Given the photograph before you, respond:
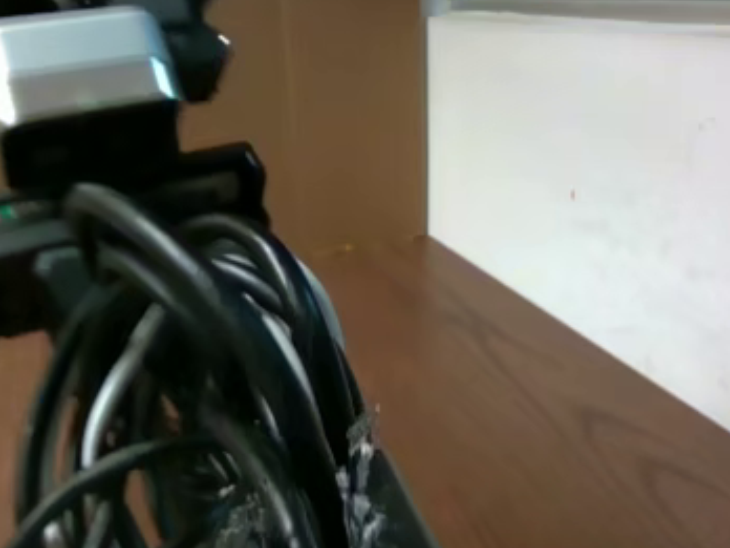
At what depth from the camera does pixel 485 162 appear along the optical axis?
0.977 meters

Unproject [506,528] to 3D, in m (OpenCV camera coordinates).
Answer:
(0.114, 0.207, 0.566)

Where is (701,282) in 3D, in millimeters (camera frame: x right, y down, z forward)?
(315, 8, 669)

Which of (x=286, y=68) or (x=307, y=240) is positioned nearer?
(x=286, y=68)

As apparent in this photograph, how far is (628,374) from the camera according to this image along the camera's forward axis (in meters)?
0.766

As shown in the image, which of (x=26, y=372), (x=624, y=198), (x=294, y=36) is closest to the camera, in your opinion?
(x=624, y=198)

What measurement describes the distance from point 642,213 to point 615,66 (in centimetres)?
15.3

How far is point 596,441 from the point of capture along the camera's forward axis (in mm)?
662

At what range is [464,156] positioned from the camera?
40.24 inches

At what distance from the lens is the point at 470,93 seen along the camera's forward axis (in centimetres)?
97.9

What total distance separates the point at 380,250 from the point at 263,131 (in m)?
0.275

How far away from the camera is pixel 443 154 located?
3.542 ft

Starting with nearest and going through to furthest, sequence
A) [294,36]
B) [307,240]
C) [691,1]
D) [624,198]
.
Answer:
[691,1] < [624,198] < [294,36] < [307,240]

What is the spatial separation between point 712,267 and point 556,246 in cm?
22.5

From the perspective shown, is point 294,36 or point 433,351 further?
point 294,36

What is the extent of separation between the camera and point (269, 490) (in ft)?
0.278

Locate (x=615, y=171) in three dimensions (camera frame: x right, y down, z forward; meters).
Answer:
(0.264, -0.109, 0.747)

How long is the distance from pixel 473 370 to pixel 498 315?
13.6 centimetres

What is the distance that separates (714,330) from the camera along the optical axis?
2.186ft

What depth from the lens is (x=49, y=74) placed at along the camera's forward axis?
13.7 centimetres

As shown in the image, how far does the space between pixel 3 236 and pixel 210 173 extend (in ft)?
0.218

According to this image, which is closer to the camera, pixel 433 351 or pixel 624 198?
pixel 624 198

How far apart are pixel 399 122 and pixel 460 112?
11.0 centimetres
